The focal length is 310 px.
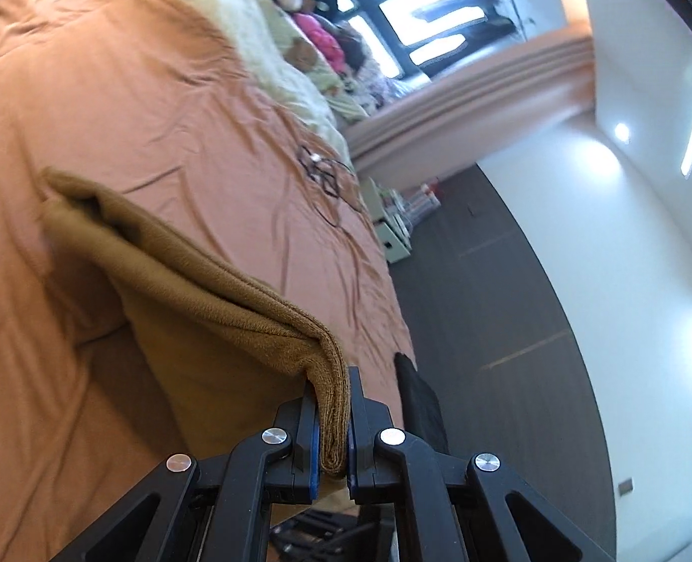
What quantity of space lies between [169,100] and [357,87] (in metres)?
1.409

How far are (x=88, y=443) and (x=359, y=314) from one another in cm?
63.0

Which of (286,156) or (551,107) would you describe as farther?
(551,107)

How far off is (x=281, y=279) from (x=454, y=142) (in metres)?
1.783

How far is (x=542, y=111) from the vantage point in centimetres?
156.9

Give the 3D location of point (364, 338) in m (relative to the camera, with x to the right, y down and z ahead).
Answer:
(0.044, 0.132, 0.700)

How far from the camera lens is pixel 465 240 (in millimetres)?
1878

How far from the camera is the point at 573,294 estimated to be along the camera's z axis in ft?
4.628

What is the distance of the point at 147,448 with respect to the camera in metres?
0.194

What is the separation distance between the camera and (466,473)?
0.209 feet

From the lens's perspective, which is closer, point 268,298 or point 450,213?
point 268,298

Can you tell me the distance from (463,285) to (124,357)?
181.0 centimetres

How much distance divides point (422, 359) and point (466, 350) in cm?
26.9

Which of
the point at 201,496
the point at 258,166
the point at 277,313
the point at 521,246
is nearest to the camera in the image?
the point at 201,496

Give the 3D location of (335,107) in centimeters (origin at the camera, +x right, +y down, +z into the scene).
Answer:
(-4.5, -98.0, 153.7)

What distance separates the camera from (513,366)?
1456 mm

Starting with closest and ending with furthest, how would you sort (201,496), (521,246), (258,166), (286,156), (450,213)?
(201,496) → (258,166) → (286,156) → (521,246) → (450,213)

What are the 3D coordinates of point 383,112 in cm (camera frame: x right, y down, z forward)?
(22.9, -97.3, 157.8)

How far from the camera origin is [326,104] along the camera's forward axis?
3.935 feet

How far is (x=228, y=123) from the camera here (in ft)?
1.930

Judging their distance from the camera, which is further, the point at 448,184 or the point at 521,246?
the point at 448,184

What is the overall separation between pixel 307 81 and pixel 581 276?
1.767m

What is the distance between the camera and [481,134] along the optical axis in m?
1.751
